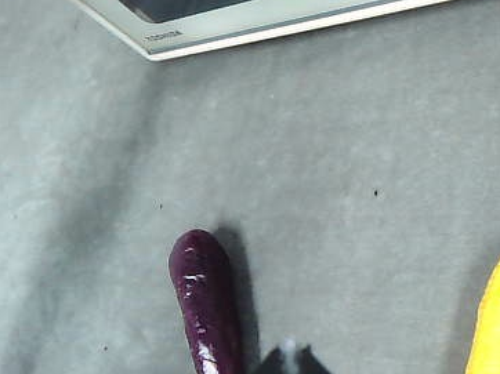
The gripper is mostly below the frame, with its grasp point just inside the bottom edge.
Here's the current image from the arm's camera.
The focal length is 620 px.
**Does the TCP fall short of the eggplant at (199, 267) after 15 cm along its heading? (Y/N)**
Y.

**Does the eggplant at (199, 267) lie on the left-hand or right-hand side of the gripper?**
Left.

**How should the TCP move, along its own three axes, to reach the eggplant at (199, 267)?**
Left 7.2 cm, down 11.5 cm and forward 31.4 cm.

